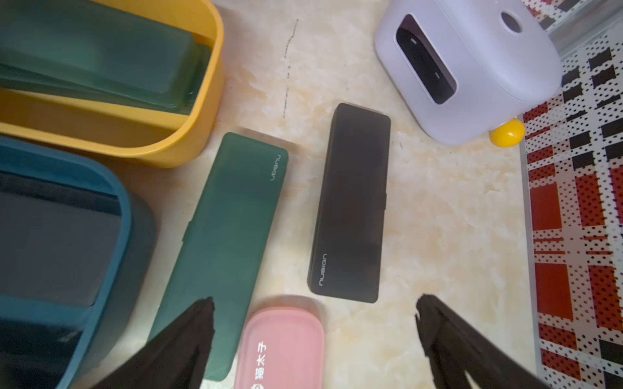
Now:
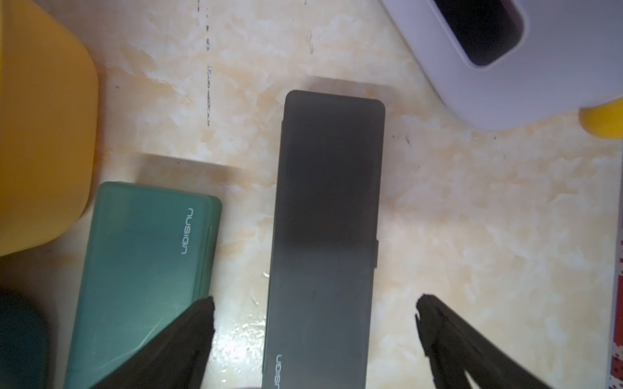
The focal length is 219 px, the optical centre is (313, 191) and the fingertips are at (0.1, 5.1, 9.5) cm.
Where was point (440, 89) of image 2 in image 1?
[419, 118]
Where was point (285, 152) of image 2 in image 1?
[335, 135]
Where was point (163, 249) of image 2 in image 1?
[257, 177]
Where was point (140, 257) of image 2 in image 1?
[243, 179]
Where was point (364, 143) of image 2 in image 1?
[379, 137]
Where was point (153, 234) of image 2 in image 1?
[254, 166]
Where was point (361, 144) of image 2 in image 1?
[378, 137]
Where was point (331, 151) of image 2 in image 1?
[361, 138]
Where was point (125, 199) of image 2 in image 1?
[239, 143]
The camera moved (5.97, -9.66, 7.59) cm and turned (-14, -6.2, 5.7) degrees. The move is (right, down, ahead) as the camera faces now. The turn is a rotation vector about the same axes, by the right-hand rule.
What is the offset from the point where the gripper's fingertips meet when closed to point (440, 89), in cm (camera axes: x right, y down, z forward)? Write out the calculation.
Match in image 1: (419, 118)
Lens distortion: small
Without the rotation = (419, 118) rotated by (14, 6.2, -5.7) degrees = (455, 30)
Parallax in y = 30 - 89 = -59 px
Pixels from centre = 30 - 191 = -161 px
Depth = (focal length * move down - pixels from centre * move ahead) / parallax = (219 * (-9.66) - (-161) * 7.59) / (-59) = (-2115.54 - (-1221.99)) / (-59) = -893.55 / (-59) = 15.1 cm
Right of the camera: about 8.8 cm
Down from the camera: about -6.5 cm
Offset = (right, down, depth) - fingertips = (8.8, -6.5, 15.1) - (0.1, 5.1, 9.5) = (8.7, -11.6, 5.6) cm
Would closing now pinch that exact spot? no
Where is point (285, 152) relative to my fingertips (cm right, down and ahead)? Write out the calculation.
Match in image 1: (335, 135)
Lens distortion: small
Without the rotation = (335, 135) rotated by (14, 6.2, -5.7) degrees = (354, 68)
Parallax in y = 68 - 152 = -84 px
Pixels from centre = 68 - 191 = -123 px
Depth = (focal length * move down - pixels from centre * move ahead) / parallax = (219 * (-9.66) - (-123) * 7.59) / (-84) = (-2115.54 - (-933.57)) / (-84) = -1181.97 / (-84) = 14.1 cm
Right of the camera: about -1.8 cm
Down from the camera: about -2.3 cm
Offset = (right, down, depth) - fingertips = (-1.8, -2.3, 14.1) - (0.1, 5.1, 9.5) = (-1.9, -7.4, 4.6) cm
Would closing now pinch that exact spot? no
